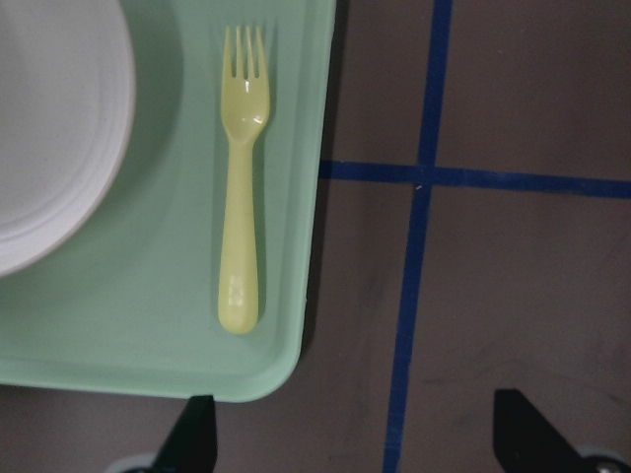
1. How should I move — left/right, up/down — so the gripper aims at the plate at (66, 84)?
14 cm left, 13 cm up.
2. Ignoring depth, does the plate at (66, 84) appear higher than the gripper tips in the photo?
Yes.
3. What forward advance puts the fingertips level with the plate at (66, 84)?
9 cm.
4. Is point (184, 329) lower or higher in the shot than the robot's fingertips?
Higher.
